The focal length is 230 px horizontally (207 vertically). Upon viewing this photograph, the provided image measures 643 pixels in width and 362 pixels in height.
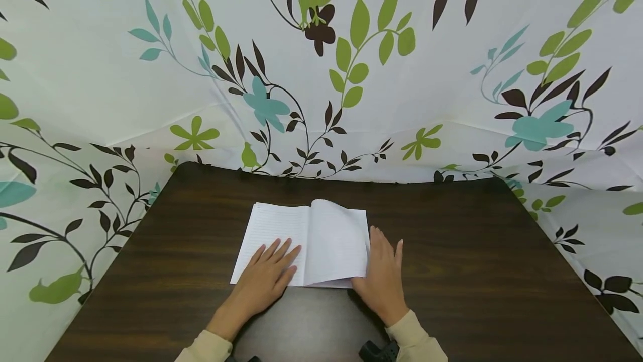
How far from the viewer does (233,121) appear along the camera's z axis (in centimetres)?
55.3

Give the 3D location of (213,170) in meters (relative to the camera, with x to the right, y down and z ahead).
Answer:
(-0.329, -0.035, 0.681)

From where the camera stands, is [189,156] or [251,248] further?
[189,156]

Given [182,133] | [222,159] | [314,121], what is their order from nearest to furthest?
1. [314,121]
2. [182,133]
3. [222,159]

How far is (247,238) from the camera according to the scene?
52.0 centimetres

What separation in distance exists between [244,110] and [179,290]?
0.412 m

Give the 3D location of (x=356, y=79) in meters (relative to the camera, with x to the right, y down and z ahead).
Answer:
(0.051, -0.180, 0.370)

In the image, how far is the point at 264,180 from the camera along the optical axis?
2.247ft

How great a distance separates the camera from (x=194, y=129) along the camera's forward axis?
0.497 m

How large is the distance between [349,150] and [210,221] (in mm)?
378

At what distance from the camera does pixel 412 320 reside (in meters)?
0.369

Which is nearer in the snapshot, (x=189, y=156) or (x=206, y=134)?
(x=206, y=134)

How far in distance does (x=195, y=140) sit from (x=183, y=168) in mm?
205

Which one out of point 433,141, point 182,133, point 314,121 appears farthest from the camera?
point 433,141

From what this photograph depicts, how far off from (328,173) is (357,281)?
30.0cm

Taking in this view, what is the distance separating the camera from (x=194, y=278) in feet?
1.477

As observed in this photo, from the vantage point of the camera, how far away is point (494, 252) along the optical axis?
1.793 feet

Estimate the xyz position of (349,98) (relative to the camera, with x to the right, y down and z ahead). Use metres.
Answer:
(0.043, -0.157, 0.396)

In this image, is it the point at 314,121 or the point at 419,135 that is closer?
the point at 314,121

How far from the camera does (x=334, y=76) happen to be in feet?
1.194

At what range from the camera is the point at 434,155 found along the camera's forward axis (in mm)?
590

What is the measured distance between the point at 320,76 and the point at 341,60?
0.136 ft

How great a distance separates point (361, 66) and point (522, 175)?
54.7 cm
